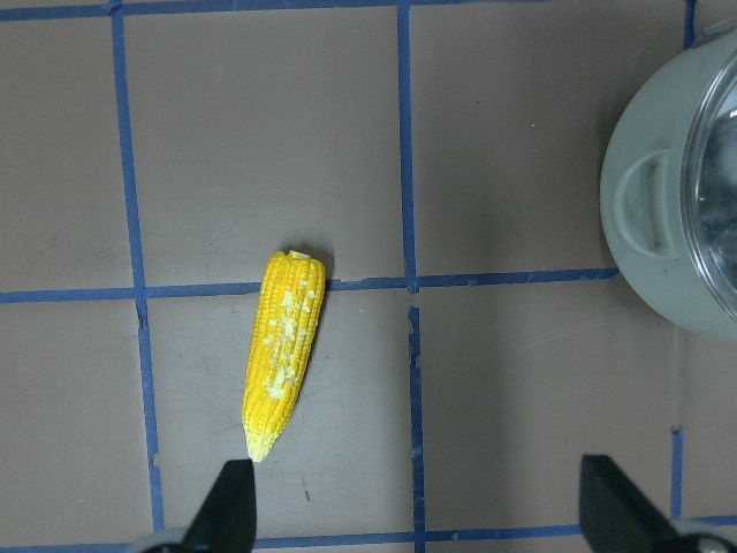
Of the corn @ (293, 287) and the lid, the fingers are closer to the corn.
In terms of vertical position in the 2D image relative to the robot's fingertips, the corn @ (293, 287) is further up.
